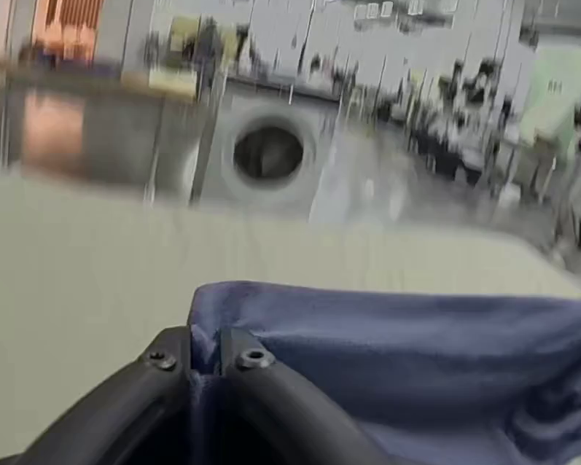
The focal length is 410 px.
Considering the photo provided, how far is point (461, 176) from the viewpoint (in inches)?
194.88

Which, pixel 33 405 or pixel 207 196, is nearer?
pixel 33 405

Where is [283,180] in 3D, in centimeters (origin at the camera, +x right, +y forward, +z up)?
(-3.2, 213.2, 26.8)

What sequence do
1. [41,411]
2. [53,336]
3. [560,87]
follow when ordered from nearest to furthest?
[41,411] < [53,336] < [560,87]

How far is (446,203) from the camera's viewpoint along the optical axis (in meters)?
4.03

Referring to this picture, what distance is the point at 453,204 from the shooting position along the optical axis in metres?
4.04

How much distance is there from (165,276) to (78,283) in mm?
148

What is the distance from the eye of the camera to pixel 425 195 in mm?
4141

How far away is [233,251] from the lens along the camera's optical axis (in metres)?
0.82

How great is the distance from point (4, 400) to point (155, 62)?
642.8 centimetres

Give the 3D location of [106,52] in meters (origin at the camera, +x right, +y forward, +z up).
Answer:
(-2.864, 5.598, 2.819)

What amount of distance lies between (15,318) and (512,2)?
8.38m

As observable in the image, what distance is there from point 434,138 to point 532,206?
160.0 cm

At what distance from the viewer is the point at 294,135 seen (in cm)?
204.5

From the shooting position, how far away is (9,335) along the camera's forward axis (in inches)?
16.74

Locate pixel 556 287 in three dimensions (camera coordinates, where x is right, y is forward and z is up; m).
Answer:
(0.778, 1.069, -0.189)

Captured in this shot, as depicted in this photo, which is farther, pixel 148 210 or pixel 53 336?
pixel 148 210

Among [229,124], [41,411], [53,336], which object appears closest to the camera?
[41,411]

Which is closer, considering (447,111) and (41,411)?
(41,411)

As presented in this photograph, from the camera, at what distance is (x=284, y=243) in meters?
0.92

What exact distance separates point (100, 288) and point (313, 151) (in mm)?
1576

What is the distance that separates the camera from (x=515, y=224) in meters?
3.90

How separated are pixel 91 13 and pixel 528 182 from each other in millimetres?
7185
